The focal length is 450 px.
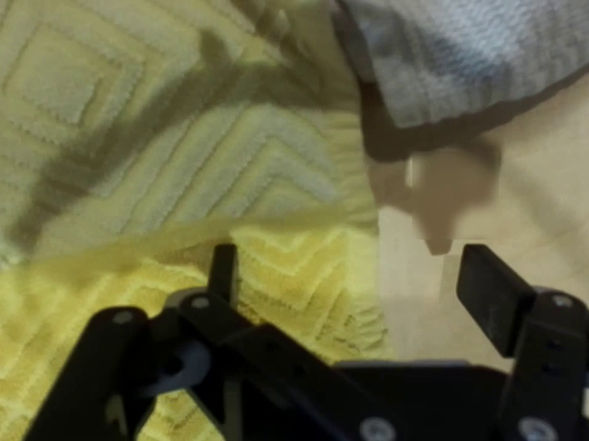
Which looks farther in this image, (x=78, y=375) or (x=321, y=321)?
(x=321, y=321)

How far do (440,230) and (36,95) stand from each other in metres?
0.146

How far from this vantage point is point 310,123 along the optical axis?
5.68 inches

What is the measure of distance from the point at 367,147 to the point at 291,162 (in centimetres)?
3.1

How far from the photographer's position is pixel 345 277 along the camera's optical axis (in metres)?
0.170

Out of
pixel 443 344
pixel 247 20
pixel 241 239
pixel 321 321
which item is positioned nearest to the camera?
pixel 247 20

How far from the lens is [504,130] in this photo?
16.7cm

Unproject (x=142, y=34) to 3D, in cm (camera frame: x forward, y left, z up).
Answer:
(12.6, 4.3, 5.3)

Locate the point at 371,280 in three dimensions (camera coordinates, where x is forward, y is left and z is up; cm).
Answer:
(17.4, -2.9, -2.3)

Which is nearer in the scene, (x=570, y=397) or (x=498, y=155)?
(x=570, y=397)

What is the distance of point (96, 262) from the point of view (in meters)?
0.146

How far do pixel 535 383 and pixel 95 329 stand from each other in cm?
9.2

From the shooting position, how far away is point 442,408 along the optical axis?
87mm

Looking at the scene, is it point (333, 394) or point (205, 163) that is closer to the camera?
point (333, 394)

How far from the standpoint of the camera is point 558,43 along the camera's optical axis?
0.135m

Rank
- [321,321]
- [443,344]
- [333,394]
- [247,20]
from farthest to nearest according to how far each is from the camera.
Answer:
[443,344] → [321,321] → [247,20] → [333,394]

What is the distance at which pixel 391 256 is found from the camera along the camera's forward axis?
0.585 ft

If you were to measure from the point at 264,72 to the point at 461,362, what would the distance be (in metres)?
0.095

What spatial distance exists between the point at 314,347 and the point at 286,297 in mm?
26

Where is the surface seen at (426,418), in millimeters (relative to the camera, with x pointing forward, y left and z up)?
(84, -24, -36)

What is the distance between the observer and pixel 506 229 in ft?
0.601

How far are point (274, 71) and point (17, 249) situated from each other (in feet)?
0.324

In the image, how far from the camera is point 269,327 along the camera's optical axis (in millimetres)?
99
